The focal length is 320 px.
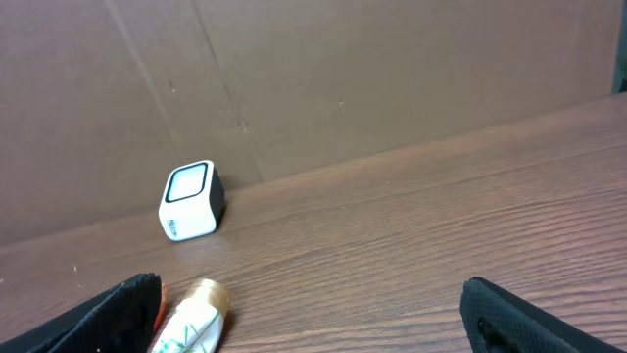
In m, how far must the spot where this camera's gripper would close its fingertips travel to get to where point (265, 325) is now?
0.264

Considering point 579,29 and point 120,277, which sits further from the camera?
point 579,29

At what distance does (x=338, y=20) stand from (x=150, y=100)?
38.0cm

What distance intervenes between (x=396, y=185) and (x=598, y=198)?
238 mm

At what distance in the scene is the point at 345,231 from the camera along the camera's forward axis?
43.0cm

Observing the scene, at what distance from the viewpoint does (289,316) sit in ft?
1.073

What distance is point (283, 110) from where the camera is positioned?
1.983 feet

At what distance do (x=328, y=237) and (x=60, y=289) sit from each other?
1.451 ft

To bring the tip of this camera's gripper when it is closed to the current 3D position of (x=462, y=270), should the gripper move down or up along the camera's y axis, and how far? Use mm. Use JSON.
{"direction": "down", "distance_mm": 61}

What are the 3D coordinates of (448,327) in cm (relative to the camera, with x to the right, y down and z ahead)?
(11.7, 13.0, 26.8)

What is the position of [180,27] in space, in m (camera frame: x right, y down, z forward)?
(-0.225, -0.255, 0.547)

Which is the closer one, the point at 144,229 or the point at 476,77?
the point at 476,77

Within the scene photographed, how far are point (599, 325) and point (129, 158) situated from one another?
2.447 feet

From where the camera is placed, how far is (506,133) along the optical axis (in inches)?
21.66

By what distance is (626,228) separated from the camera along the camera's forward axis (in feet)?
1.008

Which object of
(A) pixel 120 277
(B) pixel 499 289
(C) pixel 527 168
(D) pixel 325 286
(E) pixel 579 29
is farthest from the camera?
(E) pixel 579 29

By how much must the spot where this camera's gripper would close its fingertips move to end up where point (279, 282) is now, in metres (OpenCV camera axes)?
(-0.036, 0.093, 0.282)

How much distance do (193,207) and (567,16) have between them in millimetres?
689

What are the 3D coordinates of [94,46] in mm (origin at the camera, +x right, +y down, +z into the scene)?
(-388, -231, 565)

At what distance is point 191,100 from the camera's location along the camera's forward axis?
23.72 inches

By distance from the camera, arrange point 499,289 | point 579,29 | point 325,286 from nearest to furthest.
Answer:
point 499,289 → point 325,286 → point 579,29

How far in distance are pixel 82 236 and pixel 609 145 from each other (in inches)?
37.28

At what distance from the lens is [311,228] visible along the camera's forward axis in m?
0.457

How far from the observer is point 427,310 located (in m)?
0.289

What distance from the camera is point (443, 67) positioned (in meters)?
0.561

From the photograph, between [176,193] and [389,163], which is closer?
[176,193]

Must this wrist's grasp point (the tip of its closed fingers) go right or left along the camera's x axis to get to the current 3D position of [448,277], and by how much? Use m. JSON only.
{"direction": "right", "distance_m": 0.138}
